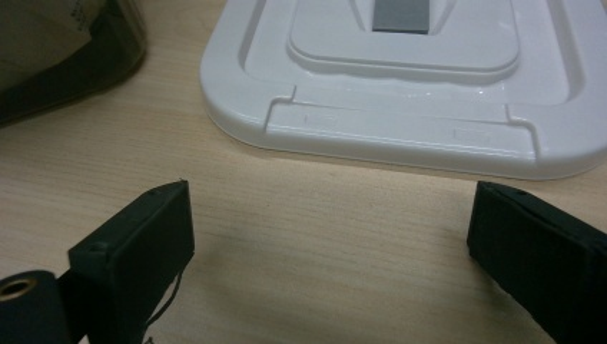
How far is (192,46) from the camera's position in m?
0.160

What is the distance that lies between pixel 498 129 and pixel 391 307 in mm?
72

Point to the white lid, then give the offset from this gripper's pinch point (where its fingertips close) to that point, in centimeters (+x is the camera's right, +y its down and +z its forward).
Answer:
(401, 121), offset (2.8, -2.5, 0.3)

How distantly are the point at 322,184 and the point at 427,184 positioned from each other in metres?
0.038

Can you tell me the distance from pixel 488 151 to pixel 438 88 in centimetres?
3.5

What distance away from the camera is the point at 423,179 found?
0.113 m

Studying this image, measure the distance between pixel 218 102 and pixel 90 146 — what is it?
0.198 ft

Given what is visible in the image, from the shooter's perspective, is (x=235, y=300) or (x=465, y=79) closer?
(x=235, y=300)

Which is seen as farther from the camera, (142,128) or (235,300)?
(142,128)

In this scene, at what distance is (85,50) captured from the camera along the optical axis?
13.4cm

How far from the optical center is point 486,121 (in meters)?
0.112

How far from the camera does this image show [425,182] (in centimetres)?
11.2

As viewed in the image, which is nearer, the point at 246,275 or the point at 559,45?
the point at 246,275

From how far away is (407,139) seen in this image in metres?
0.111

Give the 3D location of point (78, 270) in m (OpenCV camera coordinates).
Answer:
(-0.037, 0.016, 0.051)

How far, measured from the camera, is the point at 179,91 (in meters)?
0.145

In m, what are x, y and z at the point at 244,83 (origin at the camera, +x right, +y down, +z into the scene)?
(-0.024, -0.036, 0.128)

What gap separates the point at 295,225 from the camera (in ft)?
0.355
